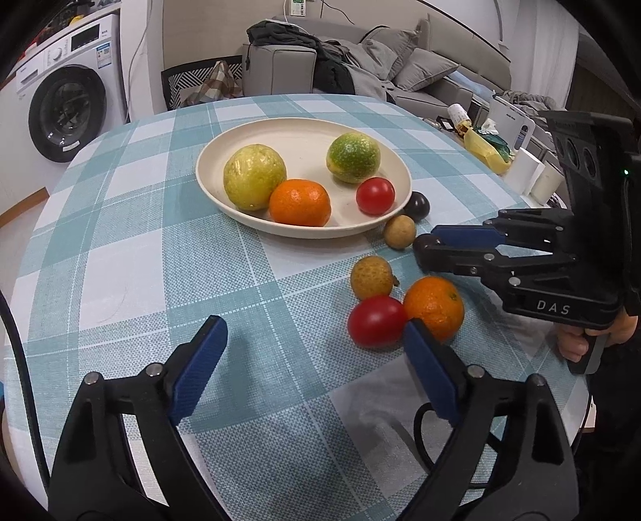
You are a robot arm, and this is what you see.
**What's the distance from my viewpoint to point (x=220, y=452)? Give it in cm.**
8.3

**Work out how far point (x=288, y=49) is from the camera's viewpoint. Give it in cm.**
70.4

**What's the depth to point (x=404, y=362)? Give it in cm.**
12.6

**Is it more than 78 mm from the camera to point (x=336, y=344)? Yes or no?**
Yes

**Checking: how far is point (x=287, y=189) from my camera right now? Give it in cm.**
14.8

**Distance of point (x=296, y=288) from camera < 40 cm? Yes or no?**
Yes

